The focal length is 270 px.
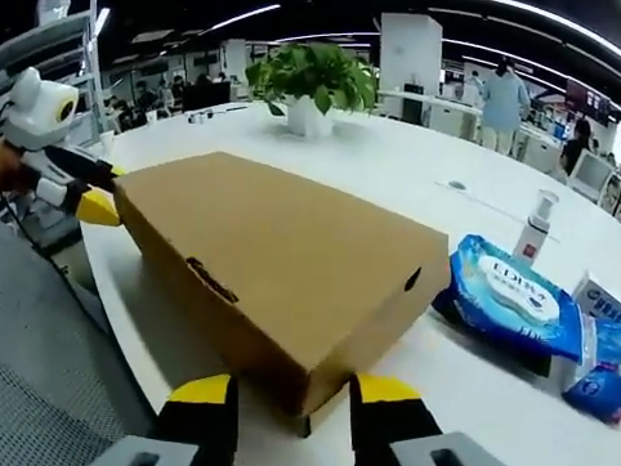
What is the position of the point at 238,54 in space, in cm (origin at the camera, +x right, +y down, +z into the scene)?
(-168.1, -453.1, 557.2)

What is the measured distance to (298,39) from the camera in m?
5.432

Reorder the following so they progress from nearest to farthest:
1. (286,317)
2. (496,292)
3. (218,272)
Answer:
(286,317)
(218,272)
(496,292)

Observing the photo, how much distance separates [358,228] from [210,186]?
0.420ft

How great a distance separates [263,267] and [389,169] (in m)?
0.482

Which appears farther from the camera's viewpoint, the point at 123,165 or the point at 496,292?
the point at 123,165

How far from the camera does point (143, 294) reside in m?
0.247

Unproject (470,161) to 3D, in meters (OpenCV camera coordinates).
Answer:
(0.460, -0.213, 0.663)

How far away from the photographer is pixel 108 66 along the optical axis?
13.819 feet

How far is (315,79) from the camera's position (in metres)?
0.619

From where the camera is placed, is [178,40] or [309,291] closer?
[309,291]

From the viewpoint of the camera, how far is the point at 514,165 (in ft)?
2.364

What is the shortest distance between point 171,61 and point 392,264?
24.178 feet

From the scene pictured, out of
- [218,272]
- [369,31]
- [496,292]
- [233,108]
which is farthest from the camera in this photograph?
[369,31]

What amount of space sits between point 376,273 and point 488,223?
1.188 ft

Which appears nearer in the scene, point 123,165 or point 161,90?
point 123,165

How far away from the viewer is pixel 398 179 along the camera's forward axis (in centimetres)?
50.3

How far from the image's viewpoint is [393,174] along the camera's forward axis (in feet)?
1.725

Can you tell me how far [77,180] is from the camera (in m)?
0.184

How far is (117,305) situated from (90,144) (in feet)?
7.104

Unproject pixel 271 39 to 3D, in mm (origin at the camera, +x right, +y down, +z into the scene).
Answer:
(-881, -4937, 5527)

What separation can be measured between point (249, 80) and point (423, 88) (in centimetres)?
512.3

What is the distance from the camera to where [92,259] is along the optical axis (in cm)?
29.2
